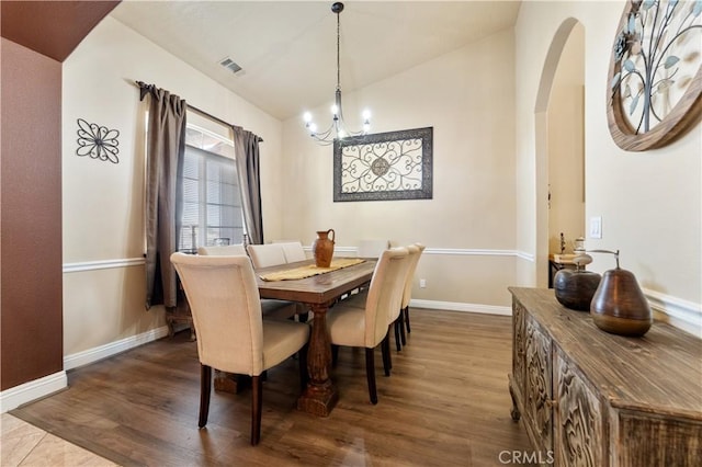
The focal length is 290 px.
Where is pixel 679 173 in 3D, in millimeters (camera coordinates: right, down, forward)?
(1135, -206, 1008)

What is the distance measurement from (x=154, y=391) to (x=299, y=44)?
346 centimetres

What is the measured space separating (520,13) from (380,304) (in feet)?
11.8

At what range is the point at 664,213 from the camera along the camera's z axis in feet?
3.54

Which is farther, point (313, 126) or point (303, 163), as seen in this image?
point (303, 163)

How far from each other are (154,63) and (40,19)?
119cm

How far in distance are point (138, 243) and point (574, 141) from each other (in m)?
4.83

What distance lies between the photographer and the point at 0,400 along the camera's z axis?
173 cm

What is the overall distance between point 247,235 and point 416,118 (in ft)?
9.23

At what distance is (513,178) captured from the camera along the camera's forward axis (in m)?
3.58

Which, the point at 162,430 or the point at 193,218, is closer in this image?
the point at 162,430

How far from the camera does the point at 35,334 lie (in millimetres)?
1880

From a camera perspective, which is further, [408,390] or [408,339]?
[408,339]

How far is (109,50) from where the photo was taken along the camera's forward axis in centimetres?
250

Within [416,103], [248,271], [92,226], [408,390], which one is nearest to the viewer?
[248,271]

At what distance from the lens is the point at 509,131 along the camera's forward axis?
3.59 metres

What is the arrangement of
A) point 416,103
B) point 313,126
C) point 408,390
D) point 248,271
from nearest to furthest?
1. point 248,271
2. point 408,390
3. point 313,126
4. point 416,103

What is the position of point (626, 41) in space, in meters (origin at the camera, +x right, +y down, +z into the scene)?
(1.22, -0.85, 1.29)

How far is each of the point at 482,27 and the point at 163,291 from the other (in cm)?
450

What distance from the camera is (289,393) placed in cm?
196

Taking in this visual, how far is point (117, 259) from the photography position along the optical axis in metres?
2.59

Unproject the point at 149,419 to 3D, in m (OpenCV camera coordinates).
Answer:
(-1.15, 1.06, 1.67)

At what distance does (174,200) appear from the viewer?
2.89m
